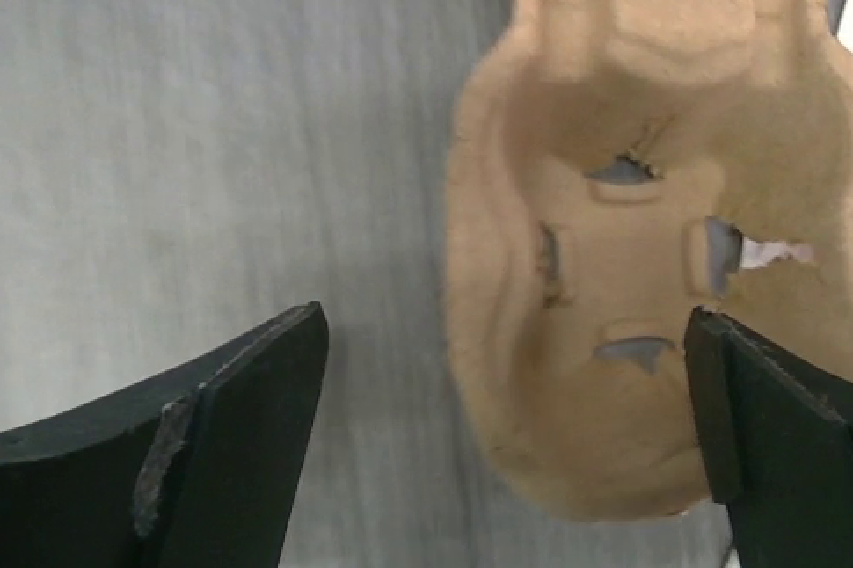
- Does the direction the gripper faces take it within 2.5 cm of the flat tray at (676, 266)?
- No
